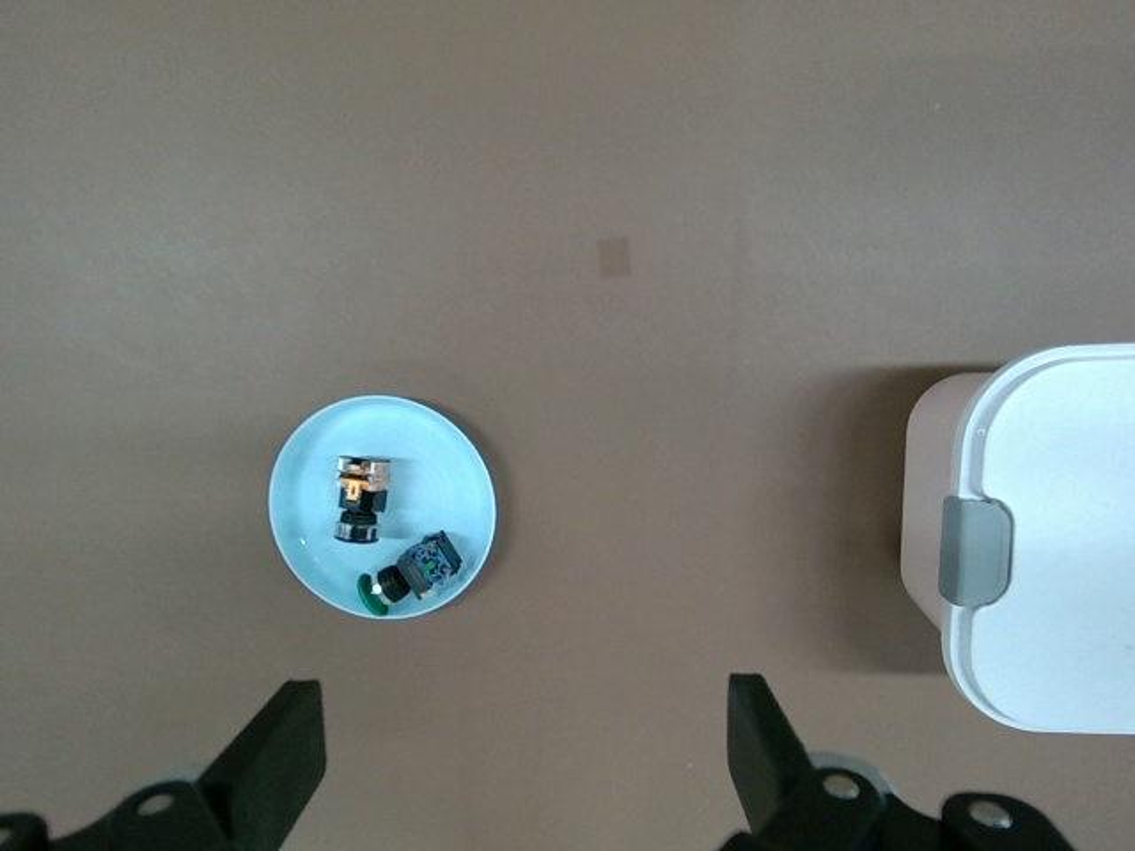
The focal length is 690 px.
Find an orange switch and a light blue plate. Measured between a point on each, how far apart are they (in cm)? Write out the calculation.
Orange switch: pixel (360, 499), depth ≈ 52.9 cm
Light blue plate: pixel (307, 477), depth ≈ 56.8 cm
Offset in the image plane ≈ 5.8 cm
Depth offset = 56.8 − 52.9 = 3.9 cm
Distance = √(offset in the image plane² + depth offset²) = √(5.8² + 3.9²) = 7.0 cm
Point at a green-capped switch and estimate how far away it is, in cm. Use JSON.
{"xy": [414, 573], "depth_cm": 54.5}
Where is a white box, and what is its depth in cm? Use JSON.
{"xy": [1064, 532], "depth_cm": 39.7}
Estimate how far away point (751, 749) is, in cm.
12.9
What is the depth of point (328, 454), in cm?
56.5
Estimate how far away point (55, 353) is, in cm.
56.7
